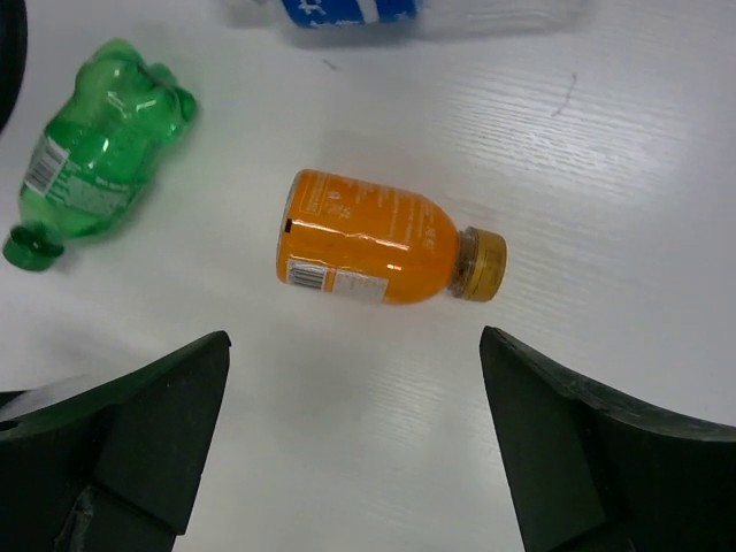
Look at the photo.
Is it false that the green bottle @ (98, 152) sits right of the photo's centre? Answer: yes
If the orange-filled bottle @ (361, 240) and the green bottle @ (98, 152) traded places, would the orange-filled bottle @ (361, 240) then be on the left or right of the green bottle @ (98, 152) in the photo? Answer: left
